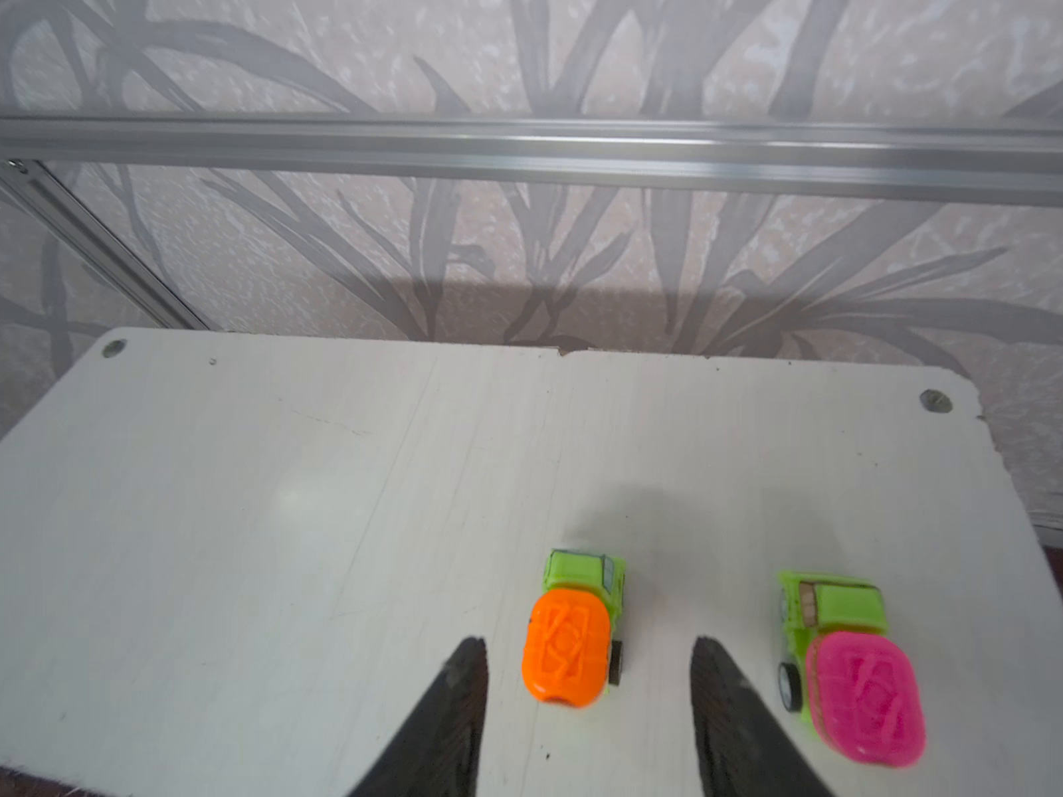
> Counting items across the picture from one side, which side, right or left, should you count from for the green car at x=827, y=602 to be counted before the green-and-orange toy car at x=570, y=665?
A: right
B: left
A
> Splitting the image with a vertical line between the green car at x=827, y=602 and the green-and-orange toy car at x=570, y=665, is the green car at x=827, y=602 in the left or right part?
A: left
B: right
B
